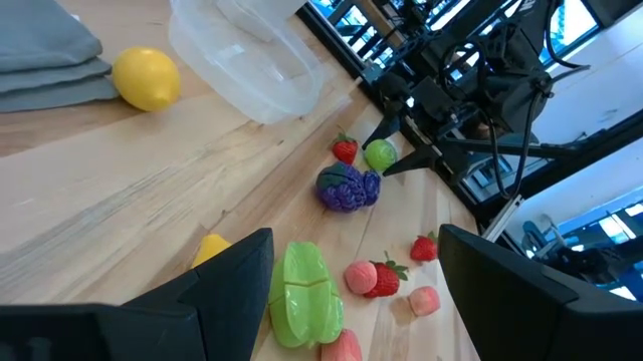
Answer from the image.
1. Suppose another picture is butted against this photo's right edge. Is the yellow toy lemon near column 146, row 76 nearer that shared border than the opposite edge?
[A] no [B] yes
A
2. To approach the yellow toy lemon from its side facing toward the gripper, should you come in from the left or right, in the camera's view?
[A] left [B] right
B
